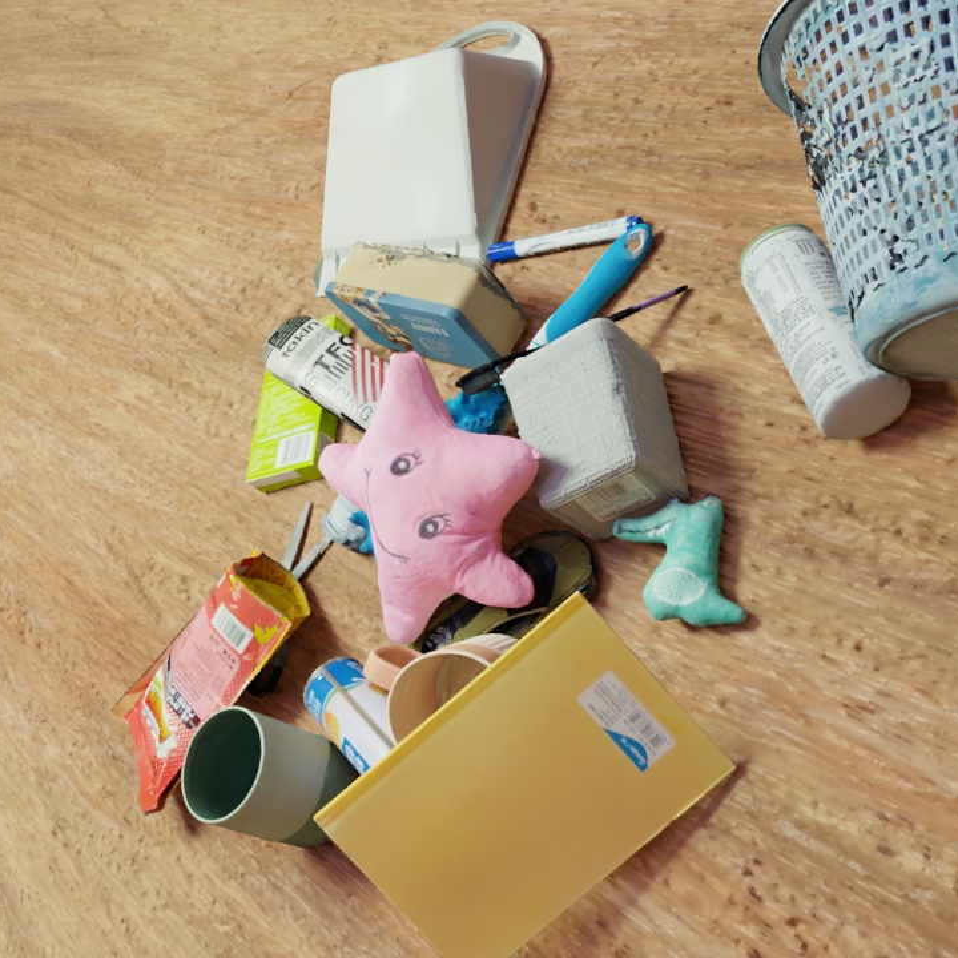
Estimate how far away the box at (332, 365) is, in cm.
104.8
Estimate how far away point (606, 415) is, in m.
0.789
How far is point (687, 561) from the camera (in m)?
0.770
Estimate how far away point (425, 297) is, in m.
0.971
